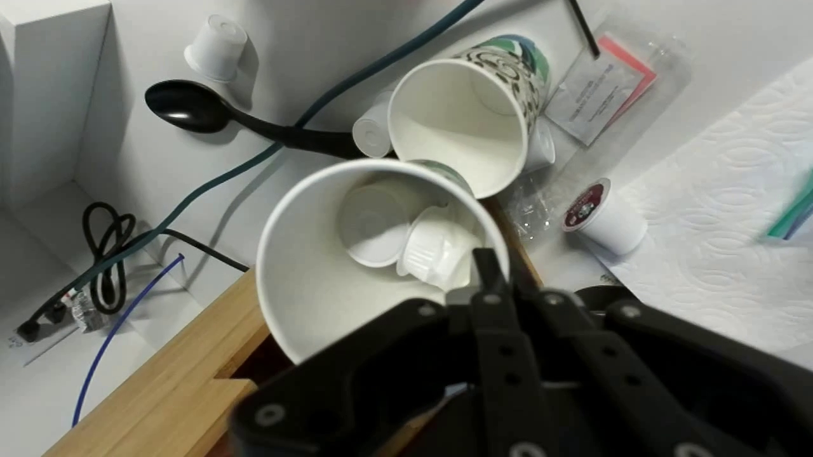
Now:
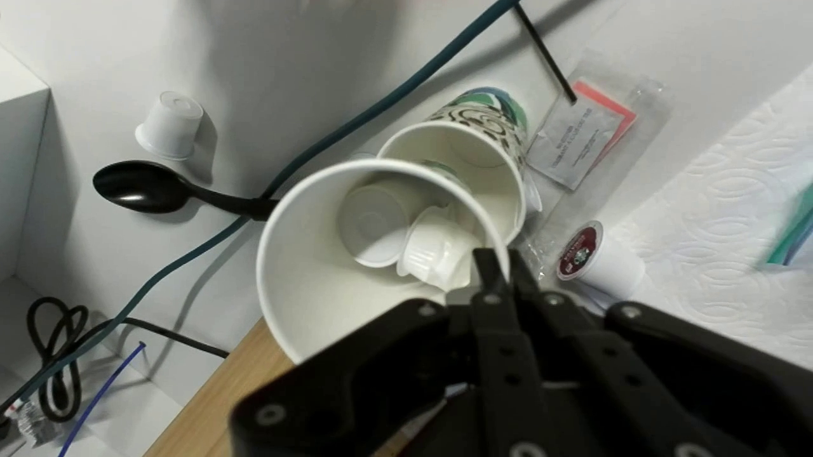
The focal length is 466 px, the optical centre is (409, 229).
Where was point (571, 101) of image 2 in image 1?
[595, 56]
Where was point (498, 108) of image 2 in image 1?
[518, 54]
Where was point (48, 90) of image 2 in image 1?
[109, 5]
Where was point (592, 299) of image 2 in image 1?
[594, 254]
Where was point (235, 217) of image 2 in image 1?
[270, 143]
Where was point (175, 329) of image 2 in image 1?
[211, 244]
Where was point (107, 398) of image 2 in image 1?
[148, 301]
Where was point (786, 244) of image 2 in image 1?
[789, 218]
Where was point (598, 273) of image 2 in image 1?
[600, 228]
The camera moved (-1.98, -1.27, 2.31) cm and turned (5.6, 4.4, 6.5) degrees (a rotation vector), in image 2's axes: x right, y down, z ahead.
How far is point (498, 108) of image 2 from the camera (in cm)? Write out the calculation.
Same point in image 1: (518, 54)
Lens distortion: small
Corrected for the turn = (518, 54) rotated by (-5.6, -4.4, -6.5) degrees = (461, 98)
Disparity in x = 461 - 498 = -37 px
Pixels from centre = 461 - 409 = 52 px
Depth = (focal length * move right - pixels from centre * move ahead) / disparity = (466 * (-1.98) - 52 * 2.31) / (-37) = (-922.68 - 120.12) / (-37) = -1042.8 / (-37) = 28.2 cm
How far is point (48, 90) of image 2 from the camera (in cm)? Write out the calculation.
Same point in image 1: (109, 5)
Lens distortion: small
Corrected for the turn = (109, 5) rotated by (-5.6, -4.4, -6.5) degrees = (47, 85)
Disparity in y = 85 - 90 = -5 px, too small to triangulate
Depth: about 48.8 cm
